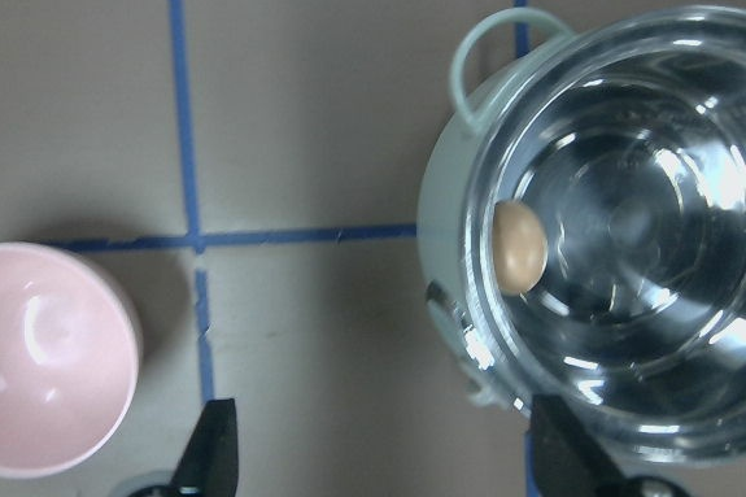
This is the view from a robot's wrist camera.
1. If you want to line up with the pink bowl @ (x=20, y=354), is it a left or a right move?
left
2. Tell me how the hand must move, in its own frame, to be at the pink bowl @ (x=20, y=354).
24.2 centimetres to the left, then 7.8 centimetres down, then 27.0 centimetres forward
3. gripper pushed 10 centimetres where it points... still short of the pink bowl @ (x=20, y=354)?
yes
